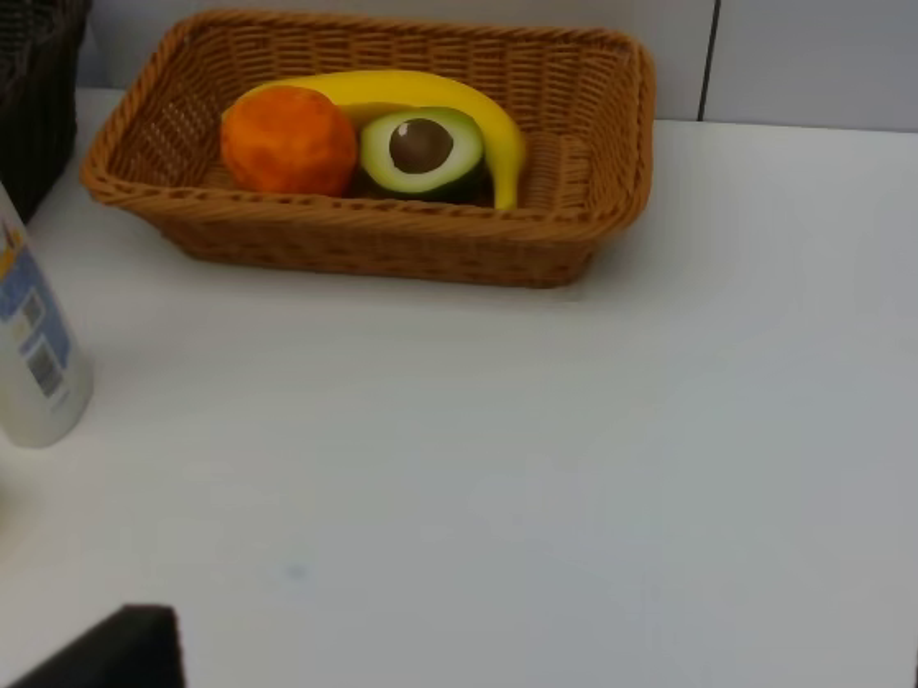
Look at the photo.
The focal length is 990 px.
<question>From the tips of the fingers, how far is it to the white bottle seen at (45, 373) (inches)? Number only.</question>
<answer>16.2</answer>
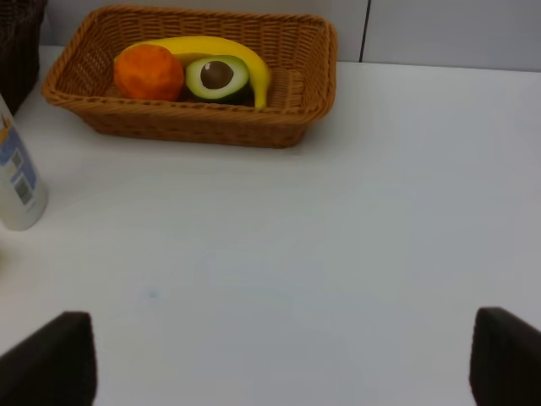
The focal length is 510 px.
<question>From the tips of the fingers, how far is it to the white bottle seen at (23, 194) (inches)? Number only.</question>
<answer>16.2</answer>
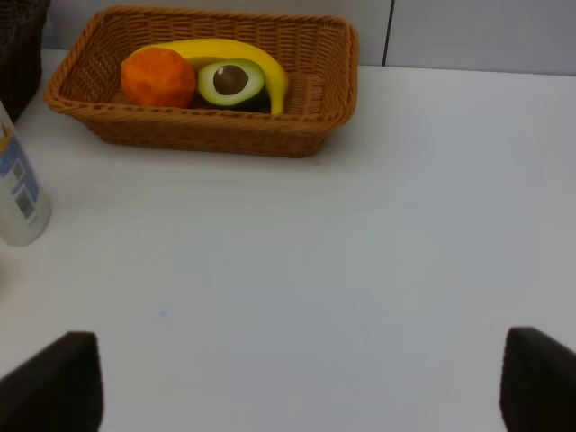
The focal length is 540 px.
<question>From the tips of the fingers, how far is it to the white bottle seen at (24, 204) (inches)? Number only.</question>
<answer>16.2</answer>
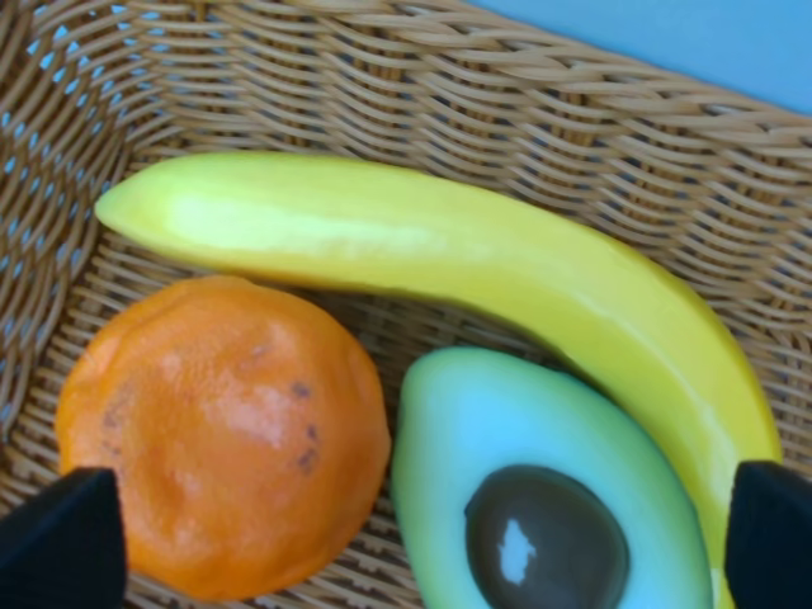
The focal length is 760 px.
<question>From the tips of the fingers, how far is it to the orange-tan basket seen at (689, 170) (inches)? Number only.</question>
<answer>4.5</answer>
